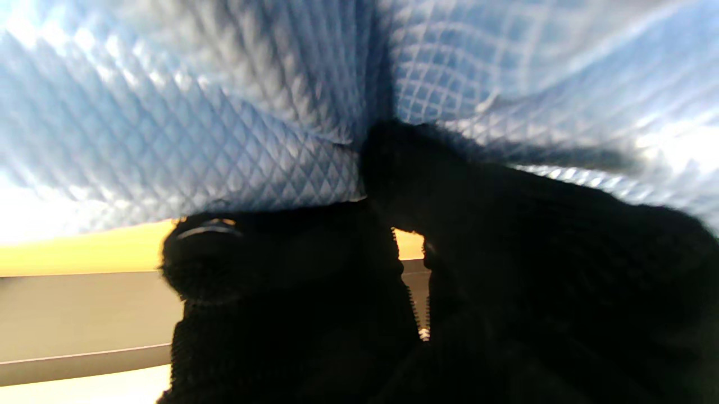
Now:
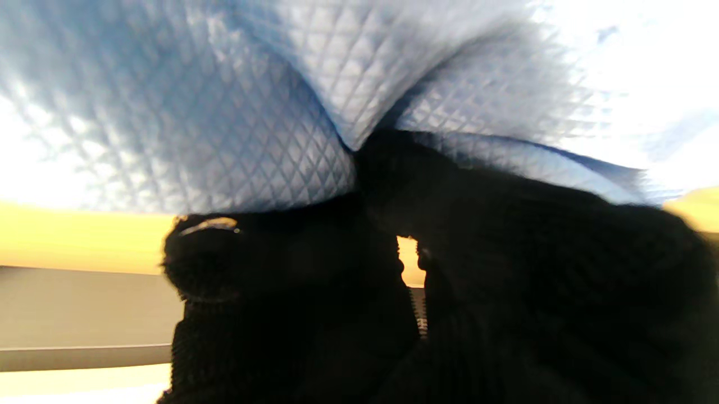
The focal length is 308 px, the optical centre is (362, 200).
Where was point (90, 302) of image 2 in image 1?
[84, 307]
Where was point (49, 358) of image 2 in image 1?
[49, 368]
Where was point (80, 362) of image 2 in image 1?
[80, 370]
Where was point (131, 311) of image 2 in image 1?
[127, 313]
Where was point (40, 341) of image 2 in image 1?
[38, 352]
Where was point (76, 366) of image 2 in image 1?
[77, 374]
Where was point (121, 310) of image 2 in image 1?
[117, 312]
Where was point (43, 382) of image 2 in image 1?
[43, 394]
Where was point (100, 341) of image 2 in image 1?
[99, 346]
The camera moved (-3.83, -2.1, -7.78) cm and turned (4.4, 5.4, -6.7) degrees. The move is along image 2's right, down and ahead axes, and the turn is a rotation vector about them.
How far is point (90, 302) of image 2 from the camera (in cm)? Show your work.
In image 1: (84, 307)
Lens distortion: small
With the camera's turn undone = (84, 307) rotated by (-4.4, -5.4, 6.7) degrees = (3, 307)
Disparity in x = 3 - 90 = -87 px
Pixels from centre = 3 - 362 = -359 px
Depth = (focal length × move right - pixels from centre × move ahead) / disparity = (308 × (-3.83) - (-359) × (-7.78)) / (-87) = (-1179.64 - 2793.02) / (-87) = -3972.66 / (-87) = 45.7 cm
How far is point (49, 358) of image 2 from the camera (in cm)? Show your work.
In image 1: (49, 368)
Lens distortion: too large to triangulate
Estimated depth ≈ 41.4 cm
